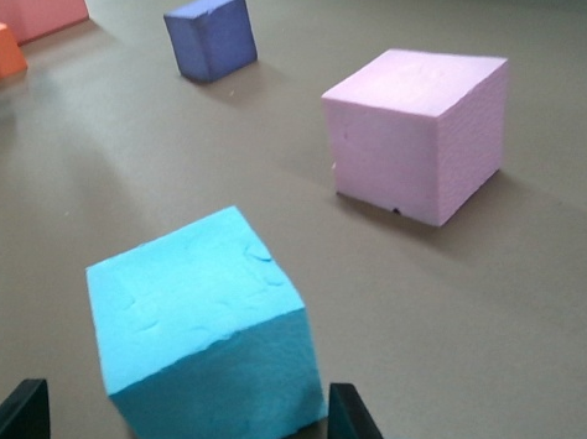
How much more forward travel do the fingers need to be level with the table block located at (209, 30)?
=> ~30.4 cm
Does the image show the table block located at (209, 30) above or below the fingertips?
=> above
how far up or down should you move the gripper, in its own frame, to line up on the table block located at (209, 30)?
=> up by 20.0 cm
